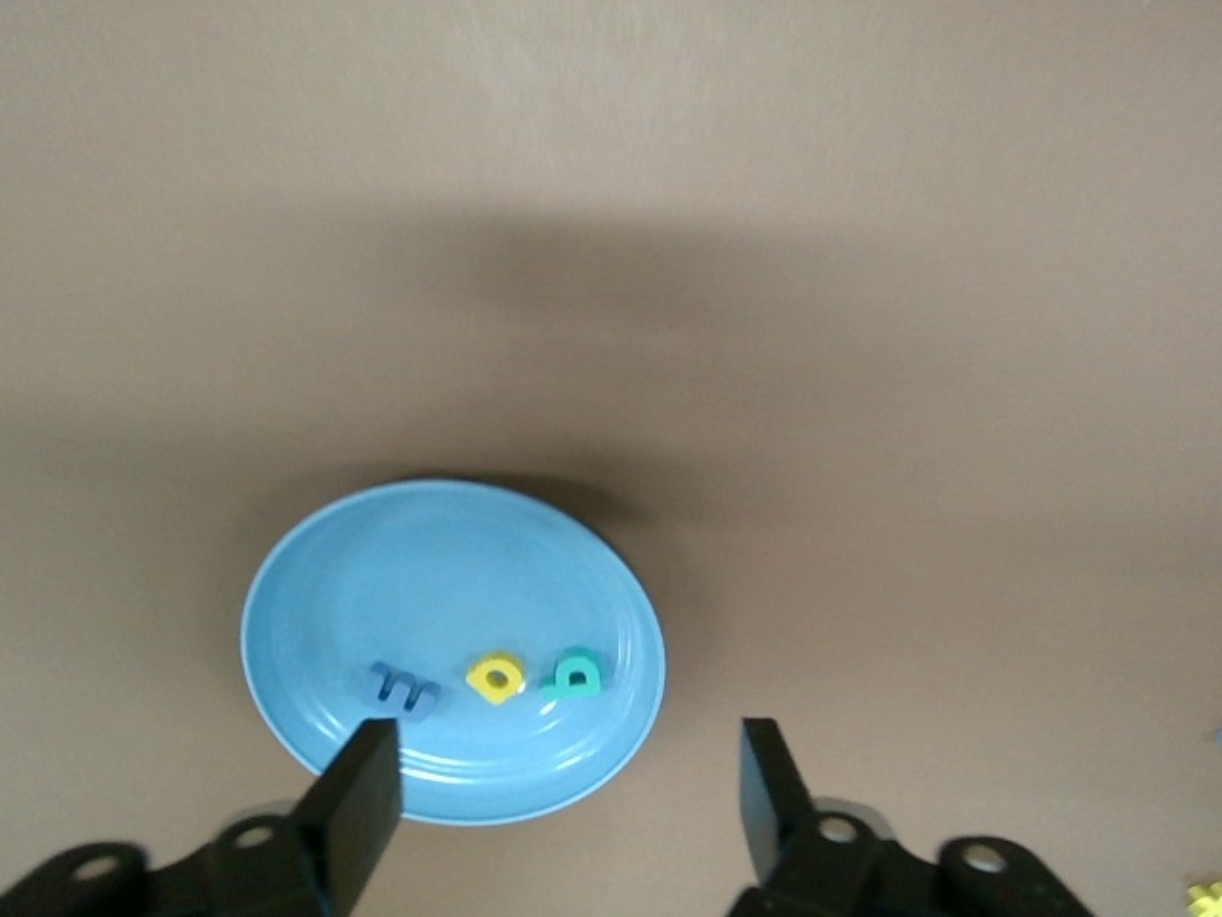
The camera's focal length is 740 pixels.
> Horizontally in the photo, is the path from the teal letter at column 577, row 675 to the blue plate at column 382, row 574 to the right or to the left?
left
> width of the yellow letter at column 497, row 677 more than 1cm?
yes
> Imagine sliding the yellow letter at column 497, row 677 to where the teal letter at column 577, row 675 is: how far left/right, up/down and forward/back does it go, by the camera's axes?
4.0cm to the right, 0.1cm up, 0.2cm forward
